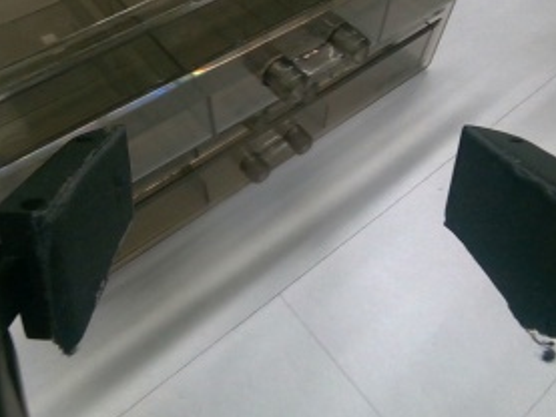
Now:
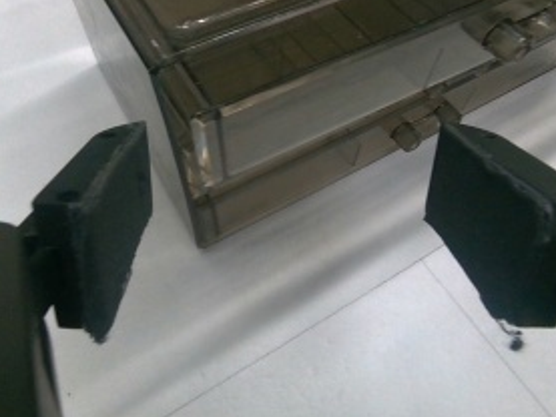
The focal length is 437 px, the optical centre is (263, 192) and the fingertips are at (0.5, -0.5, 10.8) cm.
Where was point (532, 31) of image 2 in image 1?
[313, 65]
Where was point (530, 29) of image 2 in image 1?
[311, 63]
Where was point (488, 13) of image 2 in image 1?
[263, 50]
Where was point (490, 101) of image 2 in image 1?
[355, 114]
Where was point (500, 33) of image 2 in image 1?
[279, 71]
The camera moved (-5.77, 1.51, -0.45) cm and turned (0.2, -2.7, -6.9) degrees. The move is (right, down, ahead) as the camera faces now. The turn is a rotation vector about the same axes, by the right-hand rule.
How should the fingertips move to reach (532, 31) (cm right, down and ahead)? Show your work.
Same point in image 1: (313, 65)
Lens distortion: small
With the camera's turn undone = (313, 65) rotated by (-0.2, 2.7, 6.9) degrees = (349, 74)
Shift in x = 349 - 532 = -183 px
Pixels from centre = 349 - 263 = 86 px
Depth = (focal length * move right - pixels from centre * move ahead) / shift = (437 * (-5.77) - 86 * (-0.45)) / (-183) = (-2521.49 - (-38.7)) / (-183) = -2482.79 / (-183) = 13.6 cm
Right of the camera ≈ 8.5 cm
Down from the camera ≈ -5.1 cm
From the fingertips = (right, down, depth) - fingertips = (8.5, -5.1, 13.6) - (0.5, -0.5, 10.8) = (8.0, -4.6, 2.8) cm
Is that point where the fingertips would close? no
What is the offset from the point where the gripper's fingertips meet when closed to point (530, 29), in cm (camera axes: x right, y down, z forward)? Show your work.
Same point in image 1: (311, 63)
Lens distortion: small
With the camera's turn undone = (311, 63) rotated by (-0.2, 2.7, 6.9) degrees = (347, 72)
Shift in x = 347 - 530 = -183 px
Pixels from centre = 347 - 263 = 84 px
Depth = (focal length * move right - pixels from centre * move ahead) / shift = (437 * (-5.77) - 84 * (-0.45)) / (-183) = (-2521.49 - (-37.8)) / (-183) = -2483.69 / (-183) = 13.6 cm
Right of the camera ≈ 8.4 cm
Down from the camera ≈ -5.2 cm
From the fingertips = (right, down, depth) - fingertips = (8.4, -5.2, 13.6) - (0.5, -0.5, 10.8) = (7.9, -4.7, 2.8) cm
Is that point where the fingertips would close? no
